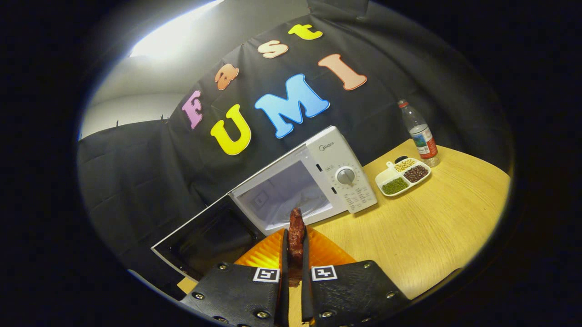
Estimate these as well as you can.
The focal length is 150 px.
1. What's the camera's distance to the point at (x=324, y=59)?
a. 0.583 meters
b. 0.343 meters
a.
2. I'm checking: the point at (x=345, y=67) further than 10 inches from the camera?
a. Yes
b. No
a.
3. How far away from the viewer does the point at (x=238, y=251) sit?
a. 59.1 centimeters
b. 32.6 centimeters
b.
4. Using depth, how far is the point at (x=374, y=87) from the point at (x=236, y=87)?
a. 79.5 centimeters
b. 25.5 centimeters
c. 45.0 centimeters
a.
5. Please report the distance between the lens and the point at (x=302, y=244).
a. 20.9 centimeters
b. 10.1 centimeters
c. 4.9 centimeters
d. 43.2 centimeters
b.
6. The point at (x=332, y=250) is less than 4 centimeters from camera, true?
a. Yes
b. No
b.
